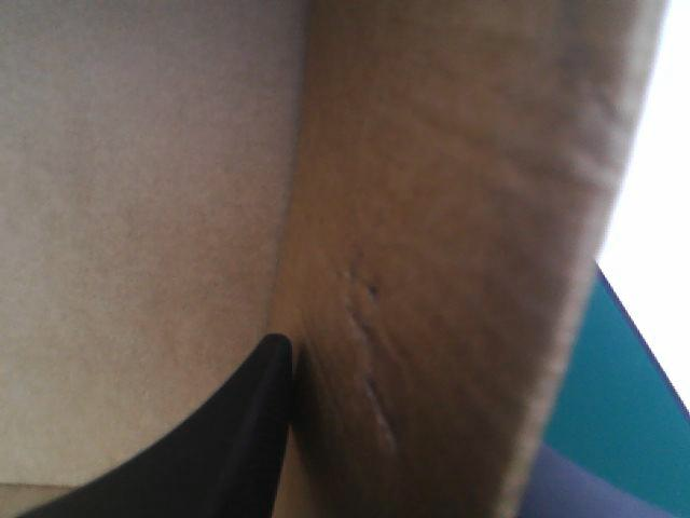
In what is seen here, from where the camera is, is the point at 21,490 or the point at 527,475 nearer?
the point at 527,475

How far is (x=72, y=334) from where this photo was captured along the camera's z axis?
173 millimetres

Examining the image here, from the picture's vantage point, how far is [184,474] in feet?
0.223

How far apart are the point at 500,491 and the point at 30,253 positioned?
156 mm

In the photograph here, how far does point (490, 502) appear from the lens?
64 mm

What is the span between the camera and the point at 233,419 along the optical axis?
0.083 meters

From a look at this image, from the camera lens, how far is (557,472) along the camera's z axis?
0.231 feet

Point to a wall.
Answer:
[431,270]

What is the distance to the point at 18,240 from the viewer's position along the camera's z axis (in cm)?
16.5

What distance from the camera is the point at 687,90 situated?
0.187m

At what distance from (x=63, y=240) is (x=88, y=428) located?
0.065 metres

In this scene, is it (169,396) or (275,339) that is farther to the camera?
(169,396)

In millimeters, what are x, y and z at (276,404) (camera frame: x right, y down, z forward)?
(-13, 32, 100)

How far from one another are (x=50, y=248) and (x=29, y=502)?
89 mm

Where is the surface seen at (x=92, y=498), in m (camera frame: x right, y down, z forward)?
(-0.029, 0.030, 0.061)

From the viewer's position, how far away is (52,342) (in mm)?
173

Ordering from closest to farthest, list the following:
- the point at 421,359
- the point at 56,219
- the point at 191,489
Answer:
the point at 191,489
the point at 421,359
the point at 56,219

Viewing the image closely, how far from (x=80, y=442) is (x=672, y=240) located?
0.729ft
